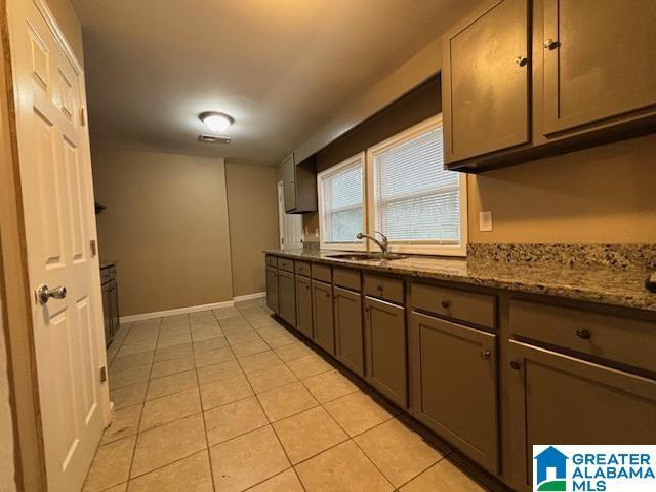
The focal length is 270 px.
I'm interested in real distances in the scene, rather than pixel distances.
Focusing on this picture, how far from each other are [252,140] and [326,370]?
322 cm

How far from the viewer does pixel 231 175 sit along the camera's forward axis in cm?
503

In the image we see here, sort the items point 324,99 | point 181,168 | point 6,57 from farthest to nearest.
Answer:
point 181,168 → point 324,99 → point 6,57

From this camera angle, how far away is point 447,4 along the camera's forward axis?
5.24 feet

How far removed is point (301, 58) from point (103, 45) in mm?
1372

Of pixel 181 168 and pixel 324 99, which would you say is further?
pixel 181 168

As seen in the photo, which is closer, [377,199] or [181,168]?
[377,199]

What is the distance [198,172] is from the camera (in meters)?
4.48

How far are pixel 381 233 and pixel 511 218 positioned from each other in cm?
125

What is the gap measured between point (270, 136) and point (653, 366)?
12.8 ft

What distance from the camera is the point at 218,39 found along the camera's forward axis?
183 centimetres

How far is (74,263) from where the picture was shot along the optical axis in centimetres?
138

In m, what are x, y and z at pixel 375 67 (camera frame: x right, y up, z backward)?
(0.39, 1.45, -2.17)

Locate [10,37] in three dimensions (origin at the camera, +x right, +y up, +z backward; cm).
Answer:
(-109, 72, -93)

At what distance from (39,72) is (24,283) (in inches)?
35.4

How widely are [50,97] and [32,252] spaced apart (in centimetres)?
77

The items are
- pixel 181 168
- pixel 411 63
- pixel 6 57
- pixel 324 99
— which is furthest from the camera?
pixel 181 168

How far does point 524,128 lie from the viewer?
1.24 meters

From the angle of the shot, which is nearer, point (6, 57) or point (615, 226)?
point (6, 57)

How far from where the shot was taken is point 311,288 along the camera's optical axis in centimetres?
268

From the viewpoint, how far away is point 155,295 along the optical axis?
4.22m

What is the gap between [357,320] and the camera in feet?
6.53

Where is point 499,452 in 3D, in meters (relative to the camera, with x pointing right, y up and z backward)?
(0.73, -0.88, -1.14)
